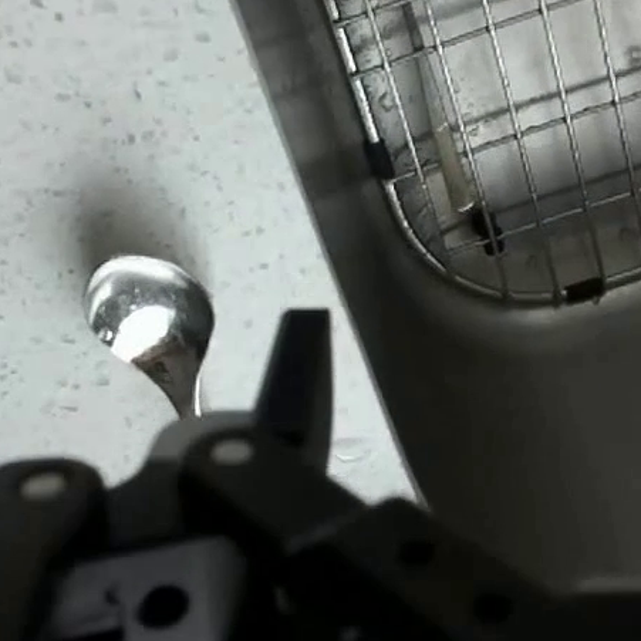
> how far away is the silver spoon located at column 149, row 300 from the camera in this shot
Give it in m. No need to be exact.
Roughly 0.29 meters from the viewpoint.
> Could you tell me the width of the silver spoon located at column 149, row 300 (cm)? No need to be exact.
Around 4 centimeters, I'd say.
